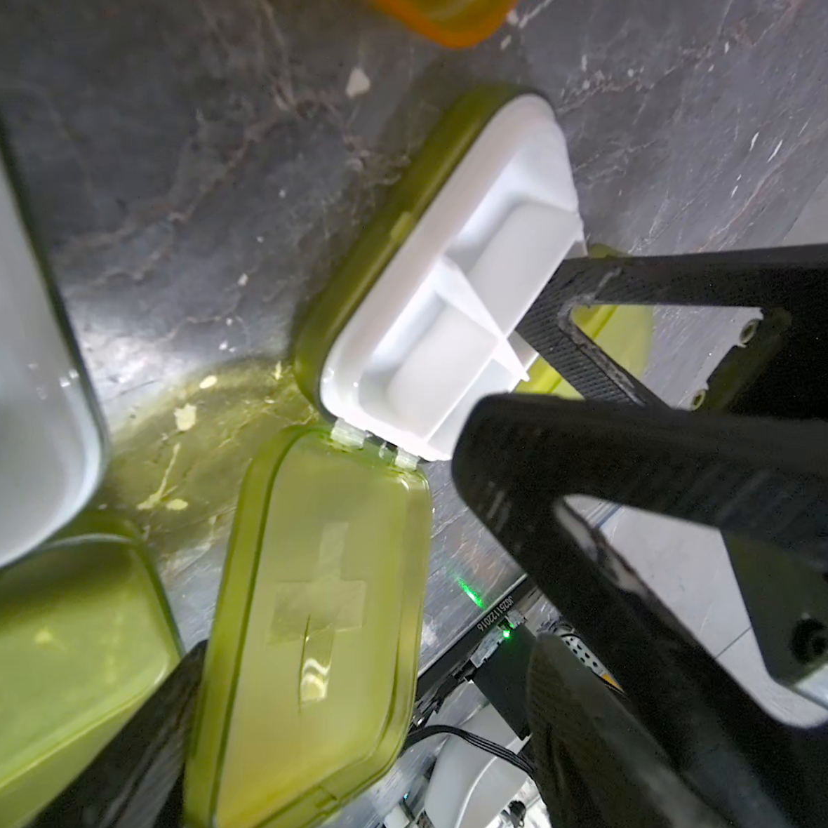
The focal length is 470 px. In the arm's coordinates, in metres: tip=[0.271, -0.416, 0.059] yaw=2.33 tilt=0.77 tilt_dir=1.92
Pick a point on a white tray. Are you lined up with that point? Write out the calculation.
White tray: at (448, 314)
Going straight down, the gripper lands at: (266, 526)
Offset right in the image ≈ 0.043 m
Offset up in the image ≈ 0.049 m
Image right, in the arm's axes = (cos(yaw), sin(yaw)) = (cos(2.33), sin(2.33)) = (-0.688, 0.725)
Image up, in the arm's axes = (-sin(yaw), cos(yaw)) = (-0.725, -0.688)
Move = offset right × image right + offset up × image up = 0.043 × (-0.688, 0.725) + 0.049 × (-0.725, -0.688) = (-0.065, -0.003) m
New position = tip + move = (0.271, -0.416) + (-0.065, -0.003) = (0.206, -0.419) m
Length of the move = √((-0.065)² + (-0.003)²) = 0.065 m
Lined up (within 0.02 m)? 0.065 ≥ 0.02, so no
